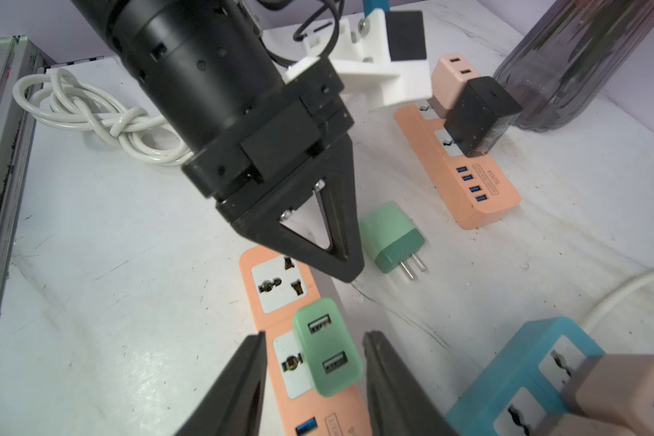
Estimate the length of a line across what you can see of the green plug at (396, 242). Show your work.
Physical size ≈ 4.5 cm
Endpoints: (373, 260), (416, 228)
Size in pixels = √((416 − 373)² + (260 − 228)²) = 54 px
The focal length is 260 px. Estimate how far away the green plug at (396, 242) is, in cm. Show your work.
Depth = focal length × physical size / size in pixels = 260 × 4.5 / 54 = 21.7 cm
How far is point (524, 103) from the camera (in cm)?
30.0
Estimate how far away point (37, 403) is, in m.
0.18
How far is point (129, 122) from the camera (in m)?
0.27
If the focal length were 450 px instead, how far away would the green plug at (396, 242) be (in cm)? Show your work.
Depth = focal length × physical size / size in pixels = 450 × 4.5 / 54 = 37.5 cm
